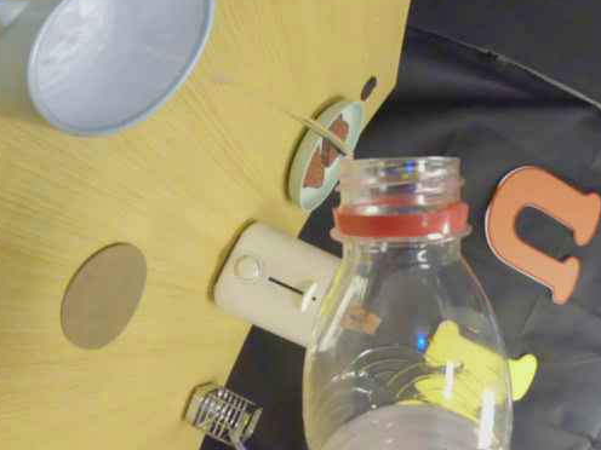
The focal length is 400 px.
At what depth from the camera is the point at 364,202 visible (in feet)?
0.291

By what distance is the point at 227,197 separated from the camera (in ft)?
1.489

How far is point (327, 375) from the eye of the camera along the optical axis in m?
0.091

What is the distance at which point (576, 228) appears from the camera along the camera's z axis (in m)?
0.841

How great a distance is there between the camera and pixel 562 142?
891 millimetres

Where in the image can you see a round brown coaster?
(102,295)

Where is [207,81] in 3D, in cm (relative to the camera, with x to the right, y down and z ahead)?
(-8.8, -14.4, 32.1)

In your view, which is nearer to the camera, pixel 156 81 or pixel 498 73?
pixel 156 81

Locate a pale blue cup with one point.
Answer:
[102, 48]

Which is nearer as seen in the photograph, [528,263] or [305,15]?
[305,15]

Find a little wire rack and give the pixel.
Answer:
(223, 414)

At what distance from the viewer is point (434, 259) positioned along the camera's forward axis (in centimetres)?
8.6

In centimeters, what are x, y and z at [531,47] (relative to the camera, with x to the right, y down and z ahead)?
(53.5, -57.3, 81.7)

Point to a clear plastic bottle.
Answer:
[405,382]

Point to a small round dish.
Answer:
(324, 153)

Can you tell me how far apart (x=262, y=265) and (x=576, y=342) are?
2.727 ft

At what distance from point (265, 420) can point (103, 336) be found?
21.98 inches

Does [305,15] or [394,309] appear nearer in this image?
[394,309]

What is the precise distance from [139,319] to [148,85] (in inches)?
12.17

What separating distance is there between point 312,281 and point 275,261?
0.172 feet

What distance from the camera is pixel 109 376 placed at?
1.147 feet

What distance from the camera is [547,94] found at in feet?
2.988
